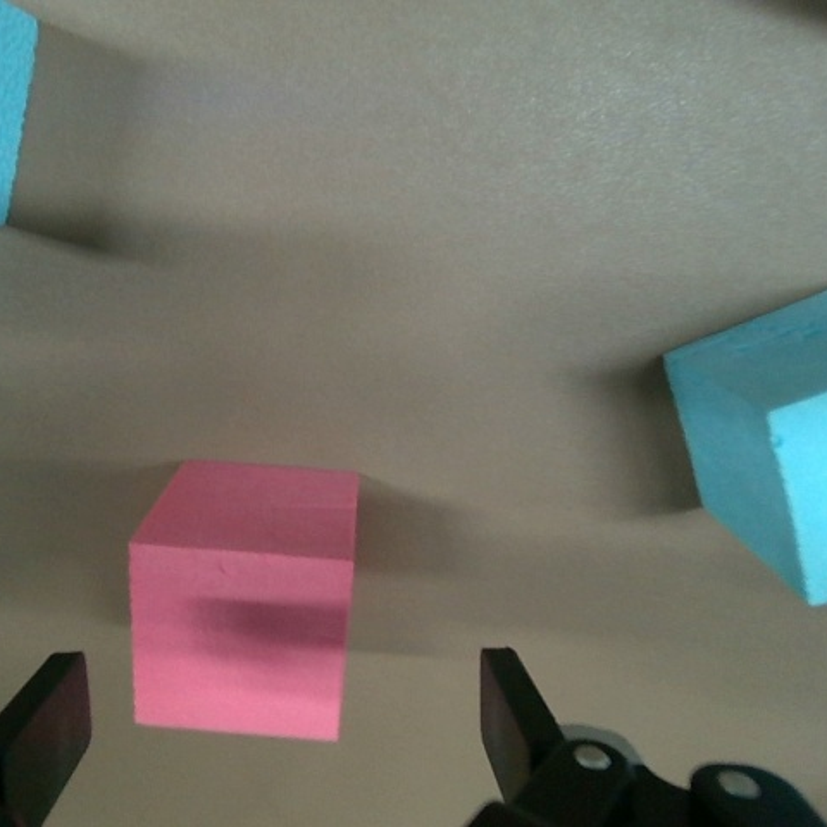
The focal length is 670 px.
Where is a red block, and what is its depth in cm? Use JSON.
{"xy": [243, 550], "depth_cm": 16.9}
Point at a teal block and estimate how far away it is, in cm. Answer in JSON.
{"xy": [776, 395], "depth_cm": 16.1}
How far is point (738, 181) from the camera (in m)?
0.190
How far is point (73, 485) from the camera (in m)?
0.231
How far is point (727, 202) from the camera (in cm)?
19.2
